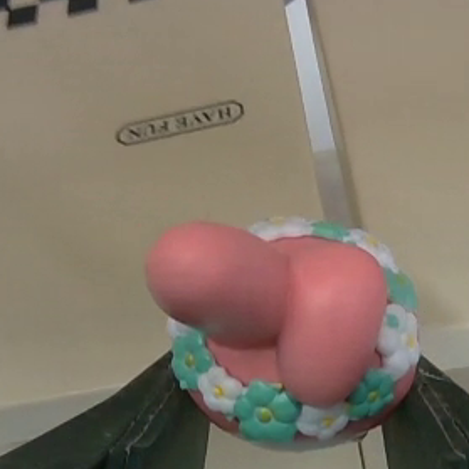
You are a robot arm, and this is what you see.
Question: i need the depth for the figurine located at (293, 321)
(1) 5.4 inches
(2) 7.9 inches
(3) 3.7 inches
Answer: 3

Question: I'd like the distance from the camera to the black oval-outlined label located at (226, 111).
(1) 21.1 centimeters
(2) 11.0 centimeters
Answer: 1

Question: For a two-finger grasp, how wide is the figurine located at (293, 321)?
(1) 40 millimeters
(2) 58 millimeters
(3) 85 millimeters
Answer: 1

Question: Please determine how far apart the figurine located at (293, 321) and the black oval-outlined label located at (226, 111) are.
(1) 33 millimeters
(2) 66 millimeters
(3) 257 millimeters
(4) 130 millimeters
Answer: 4

